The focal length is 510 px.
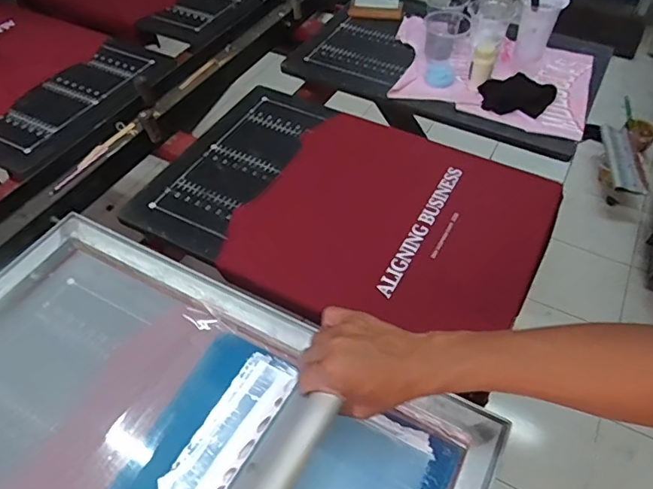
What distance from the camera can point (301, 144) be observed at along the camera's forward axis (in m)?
0.861

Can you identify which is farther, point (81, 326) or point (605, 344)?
point (81, 326)

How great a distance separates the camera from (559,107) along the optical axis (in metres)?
0.934

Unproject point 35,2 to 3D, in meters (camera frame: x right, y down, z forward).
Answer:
(-0.713, -0.593, 1.284)

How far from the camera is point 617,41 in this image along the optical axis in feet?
7.062

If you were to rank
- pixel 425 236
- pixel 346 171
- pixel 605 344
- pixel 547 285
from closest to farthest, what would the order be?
pixel 605 344 → pixel 425 236 → pixel 346 171 → pixel 547 285

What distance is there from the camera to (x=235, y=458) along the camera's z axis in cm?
54.2

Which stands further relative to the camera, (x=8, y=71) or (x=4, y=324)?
(x=8, y=71)

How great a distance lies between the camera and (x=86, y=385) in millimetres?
623

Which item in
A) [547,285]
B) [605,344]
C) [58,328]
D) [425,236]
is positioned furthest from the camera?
[547,285]

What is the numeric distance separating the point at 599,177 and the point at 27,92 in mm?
1688

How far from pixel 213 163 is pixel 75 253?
258 millimetres

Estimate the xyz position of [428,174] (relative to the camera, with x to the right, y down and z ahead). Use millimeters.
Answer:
(167, -114, 836)

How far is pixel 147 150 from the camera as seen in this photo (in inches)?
34.29

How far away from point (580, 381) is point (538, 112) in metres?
0.705

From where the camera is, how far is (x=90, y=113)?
0.942 metres

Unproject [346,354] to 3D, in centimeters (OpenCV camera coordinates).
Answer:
(1.7, 9.5, 43.6)

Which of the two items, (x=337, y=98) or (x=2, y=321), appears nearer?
(x=2, y=321)

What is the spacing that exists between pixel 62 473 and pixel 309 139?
58.8cm

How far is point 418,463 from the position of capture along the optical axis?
55.0 cm

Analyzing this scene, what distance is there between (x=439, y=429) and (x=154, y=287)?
0.403m

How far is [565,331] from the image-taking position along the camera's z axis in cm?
42.4

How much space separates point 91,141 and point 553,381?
2.617 feet
